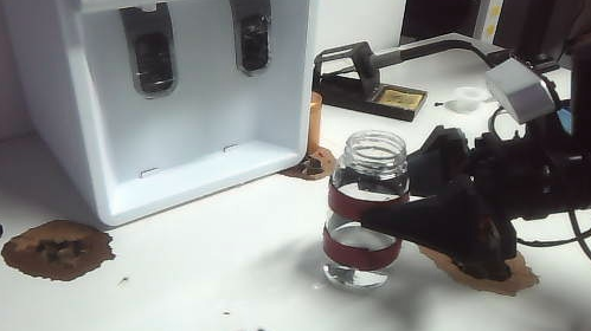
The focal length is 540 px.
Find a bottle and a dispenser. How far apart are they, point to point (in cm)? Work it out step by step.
Bottle: at (370, 179), depth ~ 40.2 cm
Dispenser: at (164, 41), depth ~ 46.3 cm
Gap in the image plane ~ 20.5 cm
Depth gap = 46.3 - 40.2 = 6.1 cm
Straight-line distance = sqrt(gap in the image plane**2 + depth gap**2) = sqrt(20.5**2 + 6.1**2) = 21.4 cm
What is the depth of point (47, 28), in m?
0.465
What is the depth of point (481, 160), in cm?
39.6
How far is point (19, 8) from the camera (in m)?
0.537
